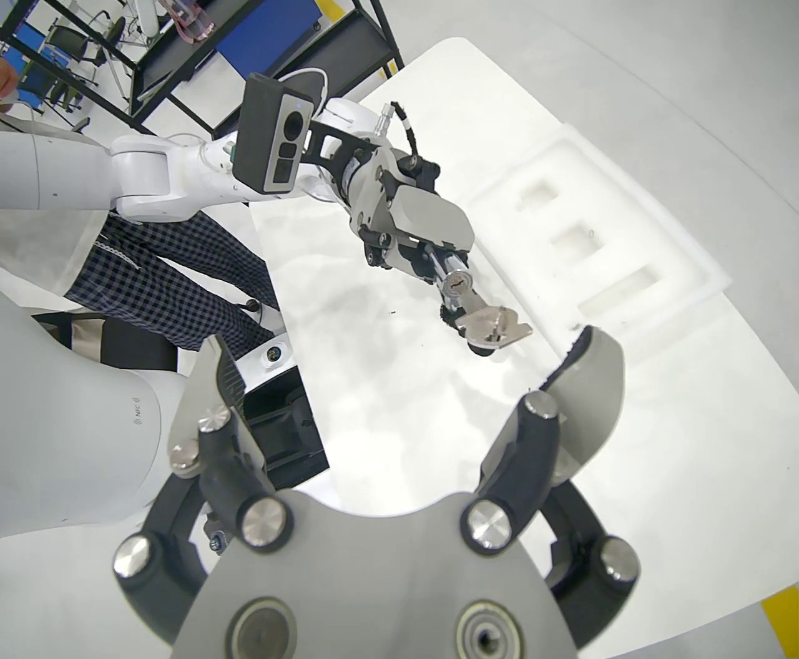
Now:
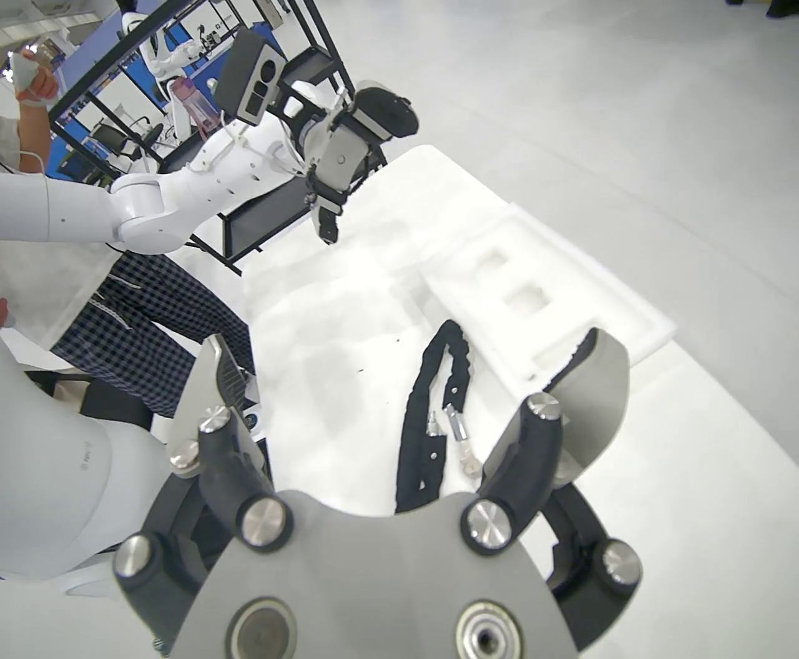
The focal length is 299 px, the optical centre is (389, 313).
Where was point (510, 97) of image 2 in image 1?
out of view
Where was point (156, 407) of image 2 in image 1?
[179, 342]
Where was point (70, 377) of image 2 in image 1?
[85, 316]
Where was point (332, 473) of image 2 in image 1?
[371, 410]
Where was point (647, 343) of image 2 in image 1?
[698, 296]
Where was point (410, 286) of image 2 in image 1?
hidden
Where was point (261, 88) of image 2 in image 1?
moved
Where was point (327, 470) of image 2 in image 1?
[365, 407]
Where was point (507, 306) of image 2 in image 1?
[554, 248]
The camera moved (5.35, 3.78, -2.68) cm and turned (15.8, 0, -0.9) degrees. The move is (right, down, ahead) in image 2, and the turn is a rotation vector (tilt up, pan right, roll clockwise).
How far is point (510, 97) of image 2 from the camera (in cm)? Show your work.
In image 1: out of view, so can't triangulate
Estimated depth ≈ 172.2 cm
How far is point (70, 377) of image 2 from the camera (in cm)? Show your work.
In image 1: (85, 316)
Lens distortion: too large to triangulate
Estimated depth ≈ 102.9 cm
